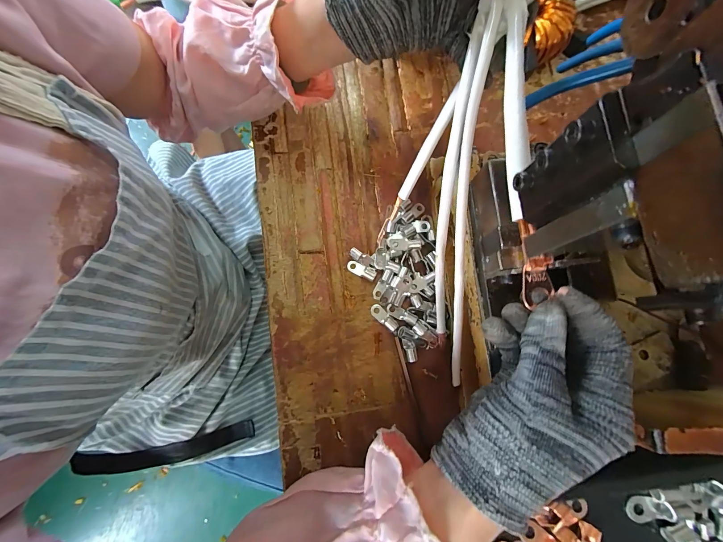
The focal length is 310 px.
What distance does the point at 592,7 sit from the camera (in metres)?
0.39

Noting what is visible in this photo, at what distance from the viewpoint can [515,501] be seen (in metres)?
0.14

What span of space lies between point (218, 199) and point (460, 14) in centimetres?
36.4

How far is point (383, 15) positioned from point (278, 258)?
0.726 ft

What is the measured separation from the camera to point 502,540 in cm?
27.2

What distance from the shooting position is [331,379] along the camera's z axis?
0.989 ft

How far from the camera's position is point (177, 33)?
270mm

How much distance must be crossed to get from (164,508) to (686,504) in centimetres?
121.6

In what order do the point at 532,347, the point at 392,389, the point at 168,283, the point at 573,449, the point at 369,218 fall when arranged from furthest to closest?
the point at 369,218 > the point at 392,389 > the point at 168,283 > the point at 532,347 > the point at 573,449

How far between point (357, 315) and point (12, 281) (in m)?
0.24

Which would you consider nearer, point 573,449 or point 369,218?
point 573,449

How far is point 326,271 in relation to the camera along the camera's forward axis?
0.32 metres

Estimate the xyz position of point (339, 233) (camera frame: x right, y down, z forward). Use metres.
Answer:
(-0.023, -0.040, 0.331)

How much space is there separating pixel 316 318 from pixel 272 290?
0.05m

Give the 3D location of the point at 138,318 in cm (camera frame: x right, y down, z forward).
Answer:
(-15.3, 3.3, 21.2)

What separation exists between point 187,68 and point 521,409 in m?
0.36

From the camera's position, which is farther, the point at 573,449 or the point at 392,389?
the point at 392,389

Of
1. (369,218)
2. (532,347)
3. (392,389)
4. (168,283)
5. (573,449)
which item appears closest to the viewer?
(573,449)

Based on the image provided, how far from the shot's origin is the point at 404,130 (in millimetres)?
359

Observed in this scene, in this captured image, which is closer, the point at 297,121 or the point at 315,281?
the point at 315,281

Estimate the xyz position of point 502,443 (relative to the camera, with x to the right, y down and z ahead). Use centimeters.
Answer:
(6.8, 8.3, 14.9)

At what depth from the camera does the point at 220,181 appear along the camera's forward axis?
0.45 meters

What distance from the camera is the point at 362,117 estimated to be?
1.182 feet
